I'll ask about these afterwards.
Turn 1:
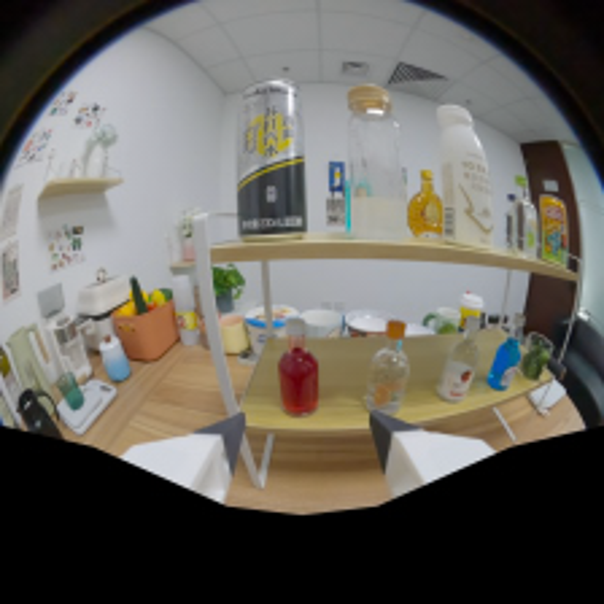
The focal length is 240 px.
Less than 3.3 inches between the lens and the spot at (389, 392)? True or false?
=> false
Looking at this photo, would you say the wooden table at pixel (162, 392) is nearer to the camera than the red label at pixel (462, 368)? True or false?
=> false
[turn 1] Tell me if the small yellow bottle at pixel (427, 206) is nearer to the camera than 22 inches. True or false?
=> true
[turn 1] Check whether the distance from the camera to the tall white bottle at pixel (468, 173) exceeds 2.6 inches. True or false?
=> true
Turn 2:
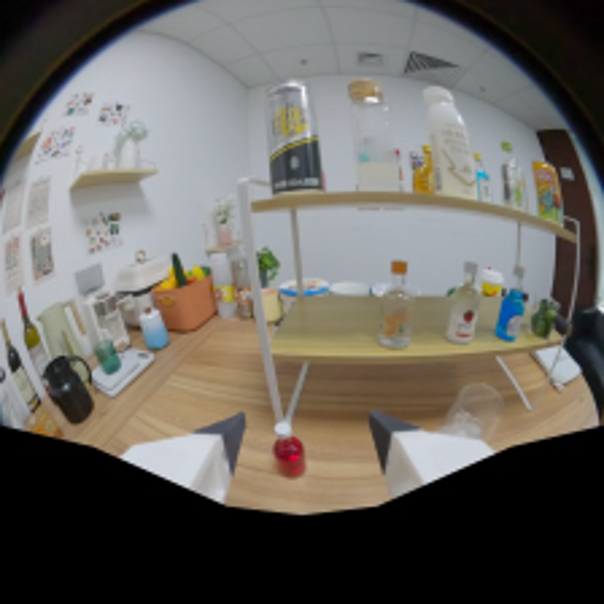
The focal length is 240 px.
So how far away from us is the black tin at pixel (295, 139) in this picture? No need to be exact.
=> 7 inches
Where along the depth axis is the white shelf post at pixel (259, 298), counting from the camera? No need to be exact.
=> 10 inches
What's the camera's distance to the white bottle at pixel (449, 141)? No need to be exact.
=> 6 inches
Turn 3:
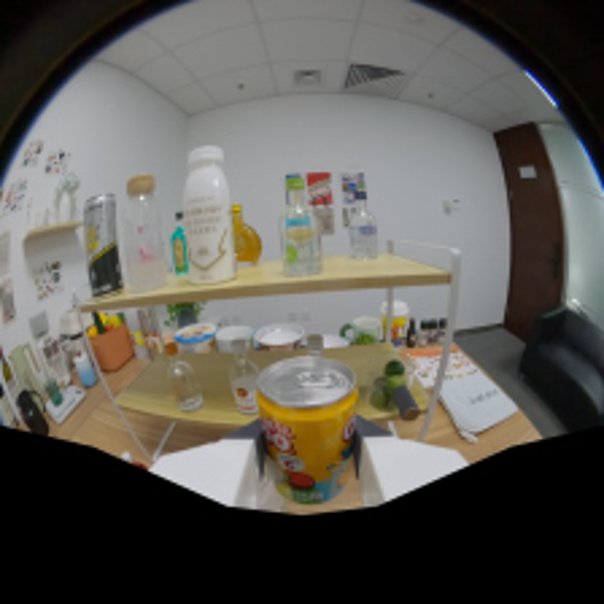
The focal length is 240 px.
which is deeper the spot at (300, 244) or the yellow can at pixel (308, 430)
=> the spot at (300, 244)
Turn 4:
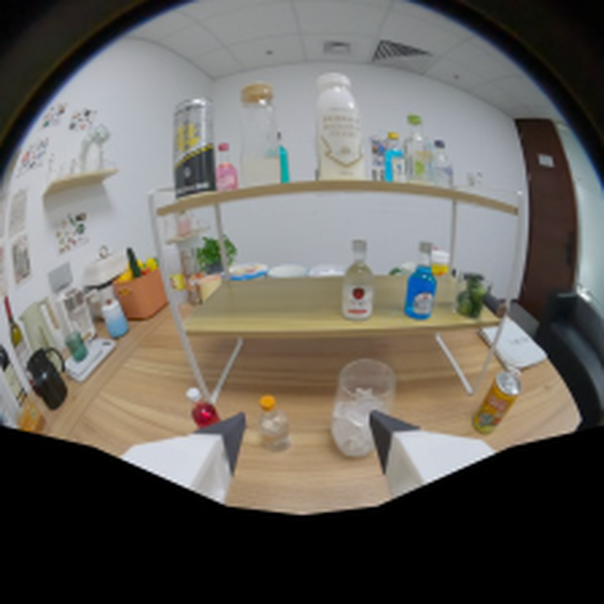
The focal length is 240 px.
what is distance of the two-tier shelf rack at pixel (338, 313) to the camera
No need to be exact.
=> 12 inches
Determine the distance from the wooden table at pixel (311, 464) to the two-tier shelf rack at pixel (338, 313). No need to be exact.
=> 8 inches
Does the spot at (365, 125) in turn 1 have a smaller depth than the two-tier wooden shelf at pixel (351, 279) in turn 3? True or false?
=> true
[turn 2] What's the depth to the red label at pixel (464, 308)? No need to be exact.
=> 9 inches
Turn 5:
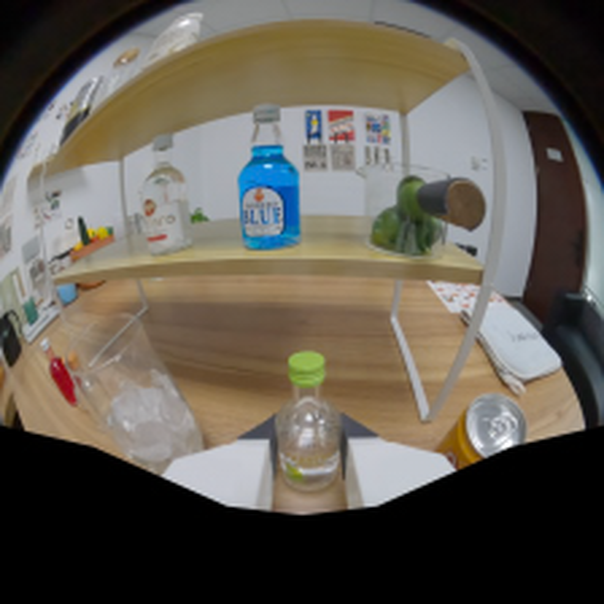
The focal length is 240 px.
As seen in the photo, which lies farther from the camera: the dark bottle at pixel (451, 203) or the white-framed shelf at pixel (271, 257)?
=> the white-framed shelf
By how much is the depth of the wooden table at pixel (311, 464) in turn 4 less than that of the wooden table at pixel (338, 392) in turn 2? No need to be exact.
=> 6 inches
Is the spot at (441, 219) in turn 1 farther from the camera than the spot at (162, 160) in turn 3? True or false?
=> false
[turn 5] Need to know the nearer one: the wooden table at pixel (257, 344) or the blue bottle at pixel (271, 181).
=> the blue bottle
